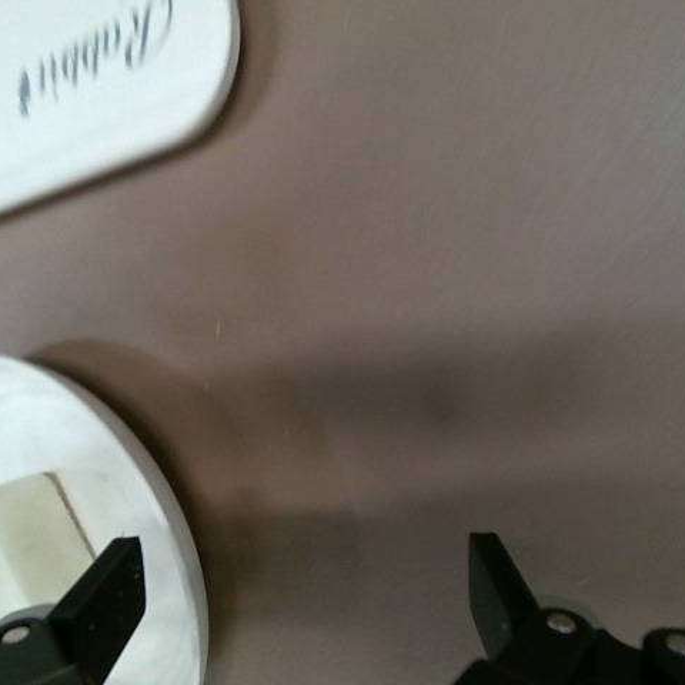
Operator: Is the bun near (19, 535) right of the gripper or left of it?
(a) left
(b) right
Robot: a
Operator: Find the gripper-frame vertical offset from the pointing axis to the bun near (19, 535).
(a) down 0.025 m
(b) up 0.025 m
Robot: a
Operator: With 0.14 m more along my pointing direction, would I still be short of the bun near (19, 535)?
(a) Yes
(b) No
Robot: b
